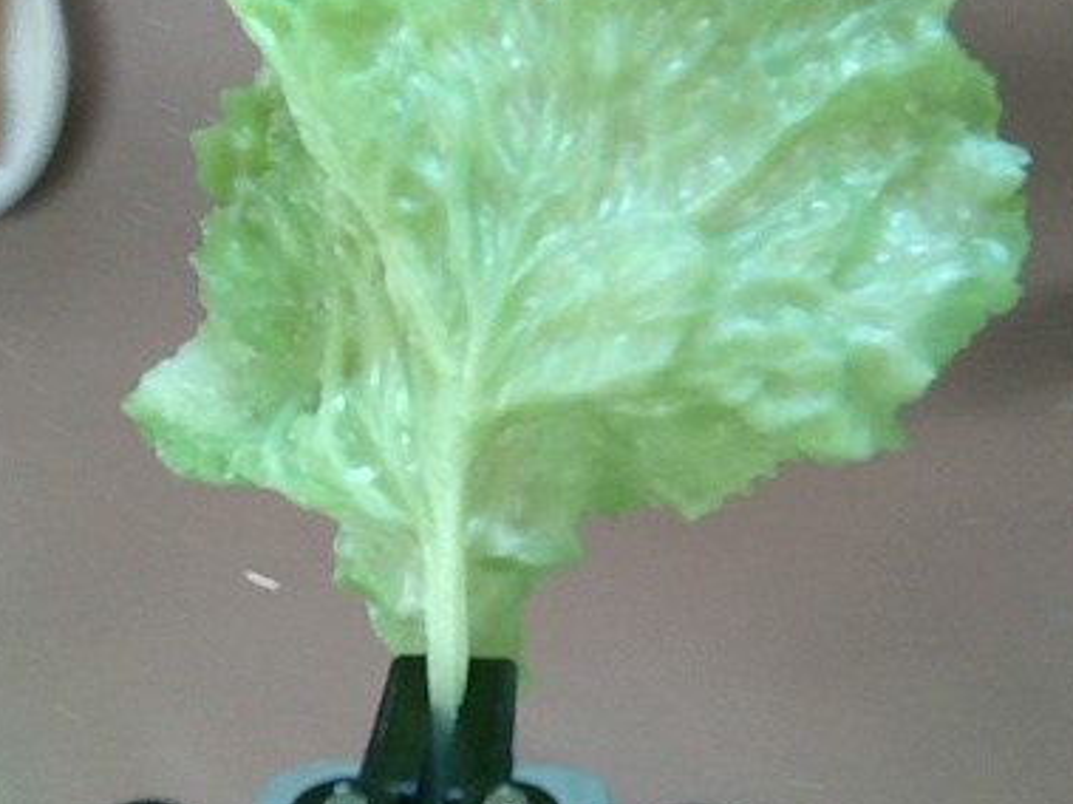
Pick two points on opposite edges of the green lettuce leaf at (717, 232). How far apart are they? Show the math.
True span ≈ 10.8 cm
Opposite edges: (199, 161), (1015, 273)
Span in the image = sqrt((1015 - 199)^2 + (273 - 161)^2) = 824 px
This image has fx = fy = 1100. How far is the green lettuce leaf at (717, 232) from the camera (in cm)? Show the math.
Distance from the camera = focal length * true span / span in the image = 1100 * 10.8 / 824 = 14.4 cm
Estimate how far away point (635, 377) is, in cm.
13.6
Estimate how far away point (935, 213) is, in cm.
13.9
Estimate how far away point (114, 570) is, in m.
0.633
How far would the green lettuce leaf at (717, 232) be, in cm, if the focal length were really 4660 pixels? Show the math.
Distance from the camera = focal length * true span / span in the image = 4660 * 10.8 / 824 = 61.1 cm
